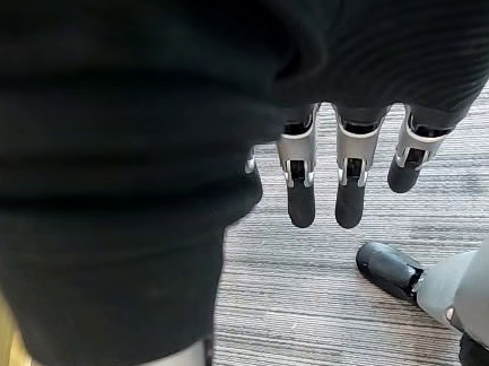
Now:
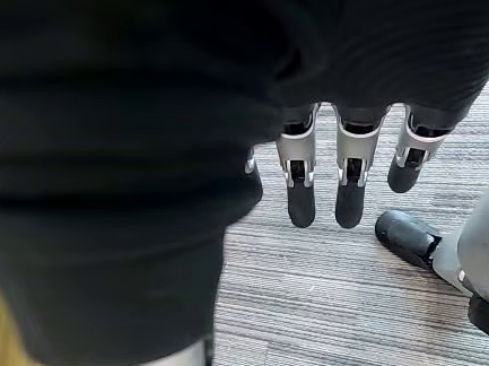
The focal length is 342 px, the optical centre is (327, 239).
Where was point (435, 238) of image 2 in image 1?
[416, 271]
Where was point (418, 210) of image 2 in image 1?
[397, 243]
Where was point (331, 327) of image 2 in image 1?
[315, 365]
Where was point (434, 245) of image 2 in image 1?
[416, 278]
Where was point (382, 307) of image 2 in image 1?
[366, 343]
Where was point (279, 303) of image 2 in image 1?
[261, 342]
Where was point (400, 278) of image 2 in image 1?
[383, 312]
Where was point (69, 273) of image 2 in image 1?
on the gripper
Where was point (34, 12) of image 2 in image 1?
on the gripper
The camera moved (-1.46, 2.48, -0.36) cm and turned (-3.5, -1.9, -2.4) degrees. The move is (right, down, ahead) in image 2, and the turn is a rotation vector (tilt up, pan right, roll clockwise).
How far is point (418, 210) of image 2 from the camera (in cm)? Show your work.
In image 1: (397, 243)
Lens distortion: small
Without the rotation = (397, 243) rotated by (3.5, 1.9, 2.4) degrees = (409, 225)
Disparity in y = 225 - 210 = 15 px
Pixels from centre = 225 - 239 = -14 px
Depth = (focal length * move down - pixels from centre * move ahead) / disparity = (342 * 2.48 - (-14) * (-0.36)) / 15 = (848.16 - 5.04) / 15 = 843.12 / 15 = 56.2 cm
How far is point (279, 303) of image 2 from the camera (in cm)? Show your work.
In image 1: (261, 342)
Lens distortion: small
Without the rotation = (261, 342) rotated by (3.5, 1.9, 2.4) degrees = (270, 317)
Disparity in y = 317 - 303 = 14 px
Pixels from centre = 317 - 239 = 78 px
Depth = (focal length * move down - pixels from centre * move ahead) / disparity = (342 * 2.48 - 78 * (-0.36)) / 14 = (848.16 - (-28.08)) / 14 = 876.24 / 14 = 62.6 cm
